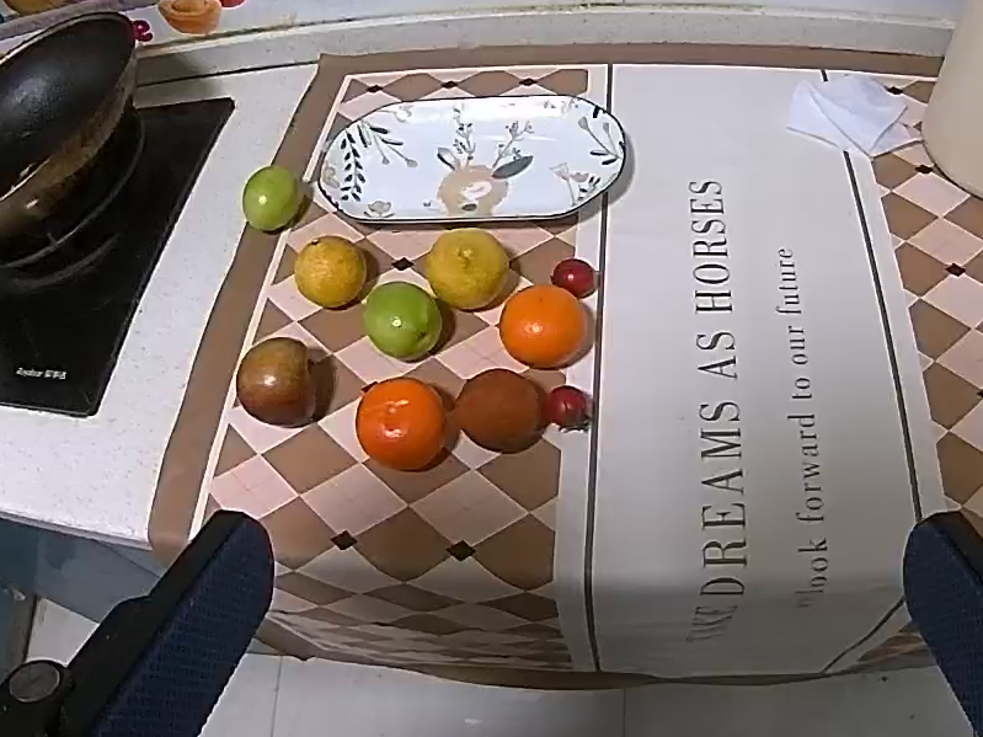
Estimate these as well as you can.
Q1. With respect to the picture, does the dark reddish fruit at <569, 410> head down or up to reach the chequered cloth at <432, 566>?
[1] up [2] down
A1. [2]

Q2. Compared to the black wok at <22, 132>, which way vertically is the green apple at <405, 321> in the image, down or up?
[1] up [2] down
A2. [2]

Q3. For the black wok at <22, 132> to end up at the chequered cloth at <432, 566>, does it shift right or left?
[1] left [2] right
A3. [2]

